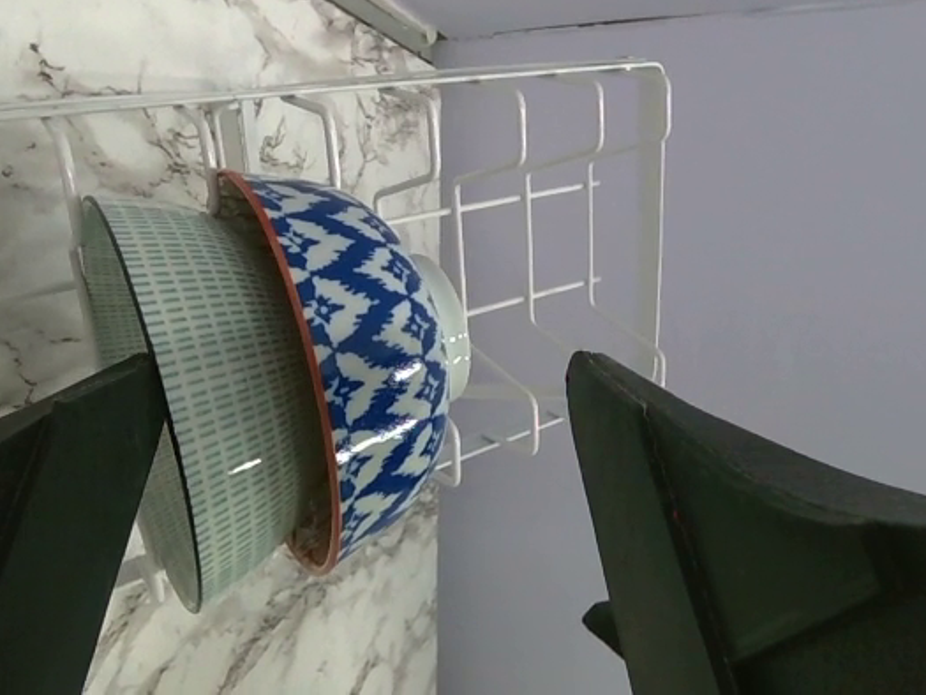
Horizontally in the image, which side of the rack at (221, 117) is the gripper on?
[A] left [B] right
[B]
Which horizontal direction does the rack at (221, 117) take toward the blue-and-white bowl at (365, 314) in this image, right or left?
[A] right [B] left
[A]
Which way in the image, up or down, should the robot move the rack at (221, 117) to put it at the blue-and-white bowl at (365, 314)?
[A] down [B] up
[A]
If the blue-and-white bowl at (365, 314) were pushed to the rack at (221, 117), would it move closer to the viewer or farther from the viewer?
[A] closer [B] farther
[B]
